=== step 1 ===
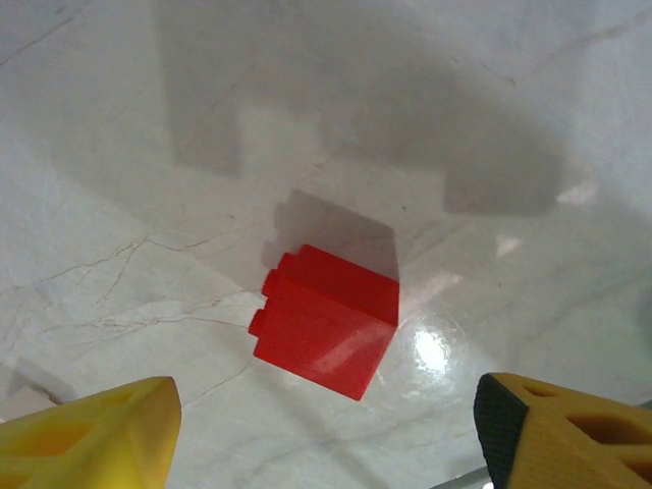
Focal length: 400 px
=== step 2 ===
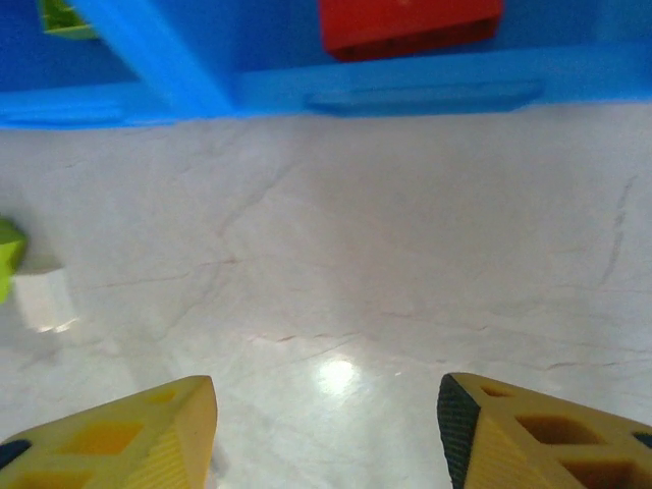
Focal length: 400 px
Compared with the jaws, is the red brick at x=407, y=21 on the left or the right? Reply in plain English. My answer: right.
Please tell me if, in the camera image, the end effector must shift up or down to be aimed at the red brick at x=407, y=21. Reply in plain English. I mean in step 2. The answer is up.
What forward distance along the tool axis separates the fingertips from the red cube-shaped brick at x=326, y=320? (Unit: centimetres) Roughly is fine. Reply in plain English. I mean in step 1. It's 3 cm.
